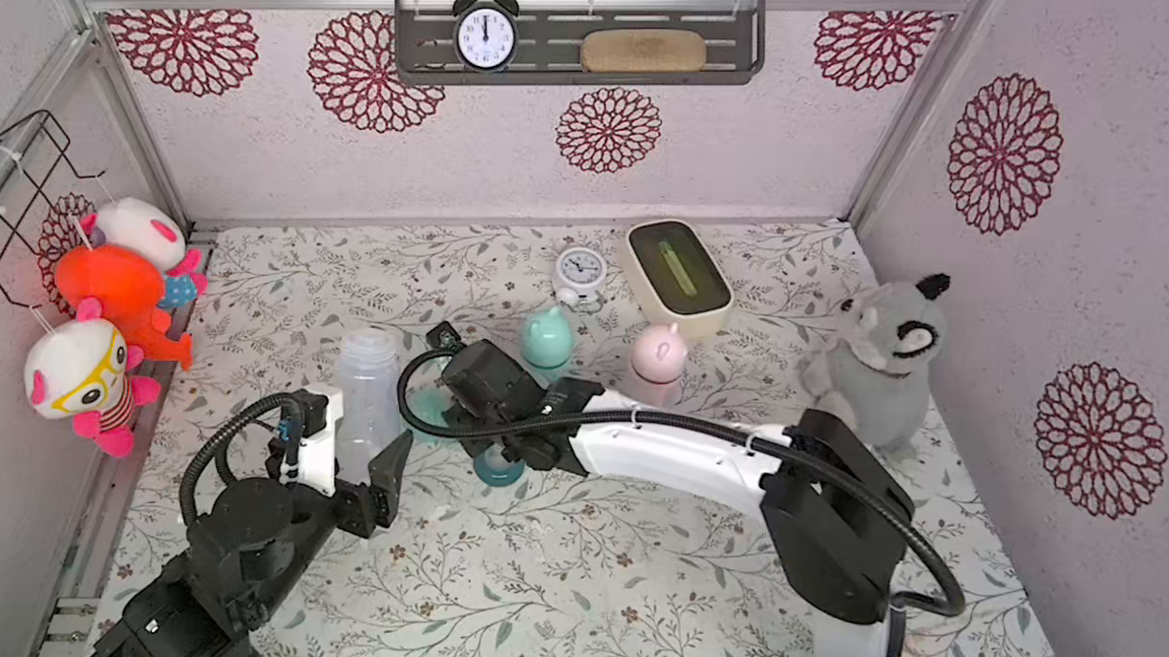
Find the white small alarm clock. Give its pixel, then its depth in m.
(582, 270), 1.135 m
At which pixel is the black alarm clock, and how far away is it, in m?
(485, 30), 0.913 m
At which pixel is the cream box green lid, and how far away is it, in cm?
(674, 279), 108.2 cm
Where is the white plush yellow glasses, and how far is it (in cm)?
(78, 369), 80.8 cm
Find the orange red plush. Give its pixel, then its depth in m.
(117, 278), 0.905 m
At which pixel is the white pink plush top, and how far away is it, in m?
(132, 223), 0.955 m
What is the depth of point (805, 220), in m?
1.251
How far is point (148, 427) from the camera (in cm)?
100.8
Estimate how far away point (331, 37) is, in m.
1.013
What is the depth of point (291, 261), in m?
1.186
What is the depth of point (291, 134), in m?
1.137
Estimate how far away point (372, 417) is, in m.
0.700
